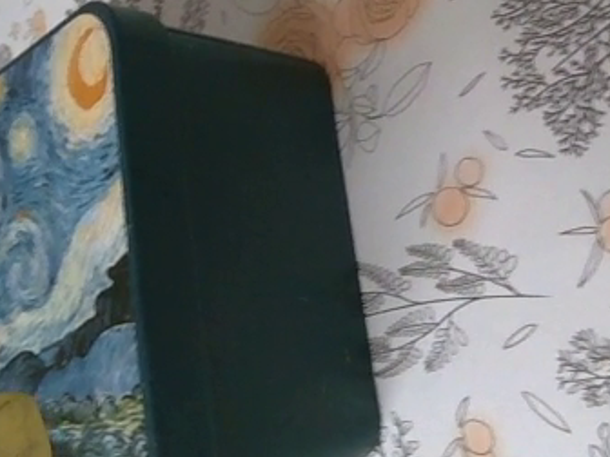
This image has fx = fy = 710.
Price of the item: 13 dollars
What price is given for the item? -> The item's price is 13 dollars.
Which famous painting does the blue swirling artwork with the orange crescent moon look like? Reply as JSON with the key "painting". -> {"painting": "The Starry Night"}
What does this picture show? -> A dark green, box-like object with a swirling night-sky painting on one face rests on a white surface patterned with leaves and orange flowers or berries, with a bit of something yellow at the lower left edge.
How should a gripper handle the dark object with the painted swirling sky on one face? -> Grip it gently by its opposite sides so the painted face doesn't get scratched.
how much further does the gripper need to advance to be level with the box near column 166, row 298 -> 60 mm
Say whether the arm needs to shift left or right to align with the box near column 166, row 298. -> left
